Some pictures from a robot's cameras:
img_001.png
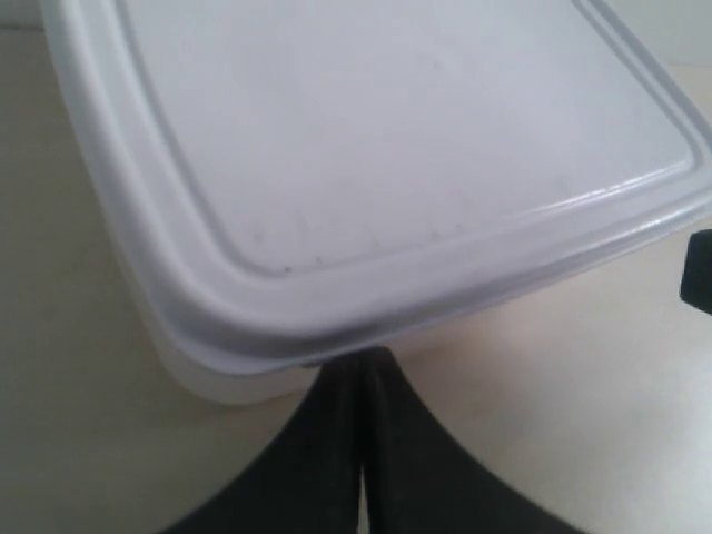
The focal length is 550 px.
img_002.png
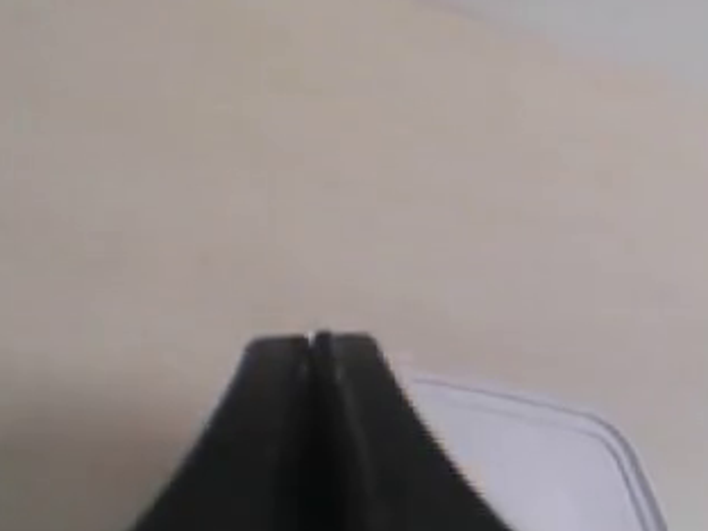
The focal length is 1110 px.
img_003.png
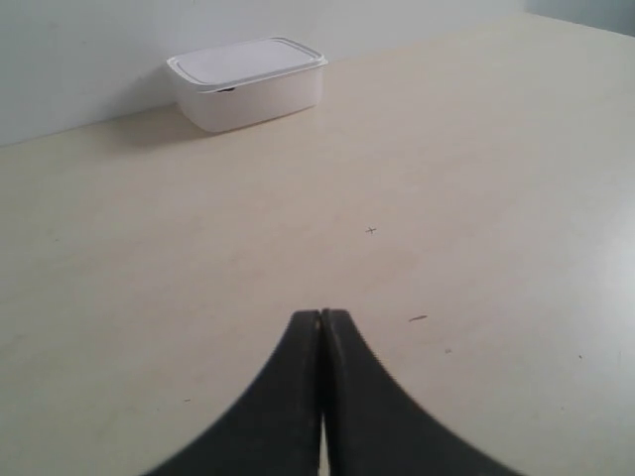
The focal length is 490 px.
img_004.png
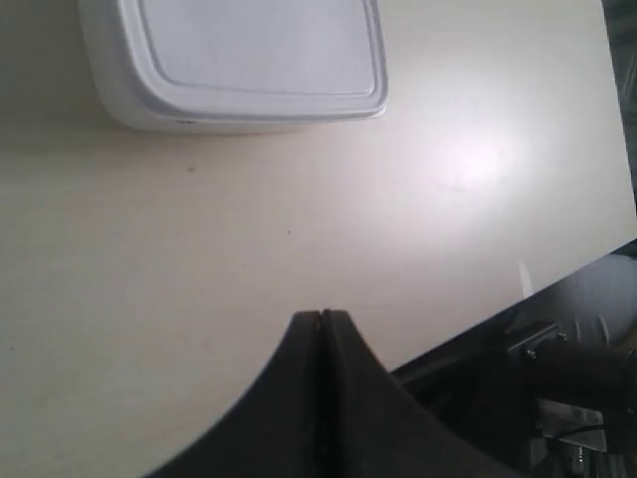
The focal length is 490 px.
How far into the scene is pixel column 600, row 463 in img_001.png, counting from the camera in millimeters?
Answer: 184 mm
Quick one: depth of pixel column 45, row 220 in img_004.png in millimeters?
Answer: 254 mm
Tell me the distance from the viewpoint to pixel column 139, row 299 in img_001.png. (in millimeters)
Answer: 162 mm
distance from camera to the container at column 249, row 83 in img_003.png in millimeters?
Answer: 580 mm
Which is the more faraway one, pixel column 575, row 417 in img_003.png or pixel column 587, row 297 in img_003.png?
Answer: pixel column 587, row 297 in img_003.png
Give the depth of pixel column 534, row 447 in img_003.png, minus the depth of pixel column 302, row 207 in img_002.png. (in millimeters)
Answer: -302 mm
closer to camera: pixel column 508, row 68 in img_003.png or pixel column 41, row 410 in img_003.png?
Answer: pixel column 41, row 410 in img_003.png
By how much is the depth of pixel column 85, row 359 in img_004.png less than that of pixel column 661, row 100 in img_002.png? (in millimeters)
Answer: 603 mm
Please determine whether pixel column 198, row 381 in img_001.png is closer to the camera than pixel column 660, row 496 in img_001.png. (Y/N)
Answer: Y
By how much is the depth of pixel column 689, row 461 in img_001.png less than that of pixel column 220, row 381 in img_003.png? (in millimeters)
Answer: 116 mm
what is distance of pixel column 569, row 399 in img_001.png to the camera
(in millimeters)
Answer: 194 mm
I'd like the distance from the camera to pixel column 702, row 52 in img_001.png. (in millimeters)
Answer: 320 mm
